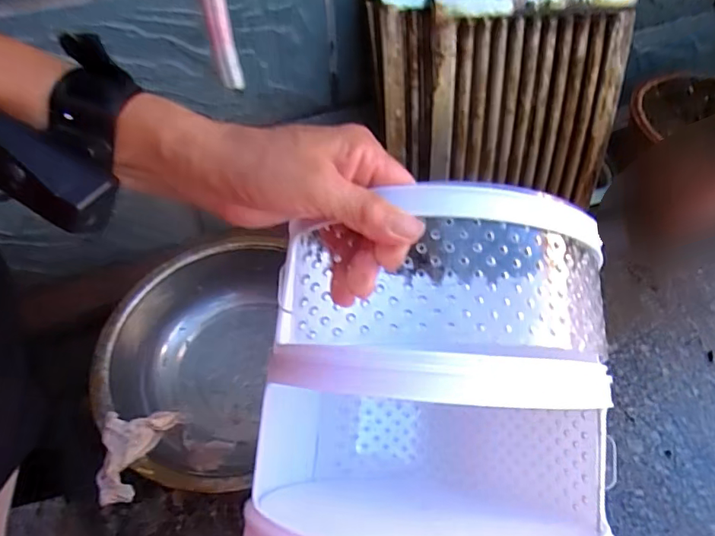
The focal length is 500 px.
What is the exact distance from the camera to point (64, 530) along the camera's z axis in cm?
60.7

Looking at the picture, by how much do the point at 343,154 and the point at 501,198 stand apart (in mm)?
95

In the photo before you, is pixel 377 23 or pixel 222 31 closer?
pixel 222 31

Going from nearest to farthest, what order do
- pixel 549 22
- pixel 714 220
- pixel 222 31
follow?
pixel 222 31
pixel 549 22
pixel 714 220

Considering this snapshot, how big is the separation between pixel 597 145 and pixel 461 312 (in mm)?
512

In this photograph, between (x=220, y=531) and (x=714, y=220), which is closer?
(x=220, y=531)

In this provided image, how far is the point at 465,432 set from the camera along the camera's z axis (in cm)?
47.7

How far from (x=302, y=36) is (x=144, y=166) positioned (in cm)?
41.6

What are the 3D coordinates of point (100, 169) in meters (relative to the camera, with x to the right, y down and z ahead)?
(-0.133, -0.051, 0.269)

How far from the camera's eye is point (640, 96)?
80.6cm

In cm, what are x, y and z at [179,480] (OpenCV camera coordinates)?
(-19.2, 23.1, 55.9)

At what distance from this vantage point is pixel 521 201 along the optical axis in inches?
11.48

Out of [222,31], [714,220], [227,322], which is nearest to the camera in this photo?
[222,31]

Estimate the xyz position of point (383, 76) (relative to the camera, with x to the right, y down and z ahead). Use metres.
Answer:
(0.035, -0.244, 0.636)

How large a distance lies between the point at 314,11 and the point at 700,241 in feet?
2.564

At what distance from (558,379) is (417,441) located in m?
0.239

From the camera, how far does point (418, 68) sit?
2.038ft

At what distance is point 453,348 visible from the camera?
0.268 meters

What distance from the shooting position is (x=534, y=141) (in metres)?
0.672

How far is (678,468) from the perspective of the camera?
641 mm

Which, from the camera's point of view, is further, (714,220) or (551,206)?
(714,220)

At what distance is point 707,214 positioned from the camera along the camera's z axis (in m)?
0.804

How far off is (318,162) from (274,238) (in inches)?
18.93
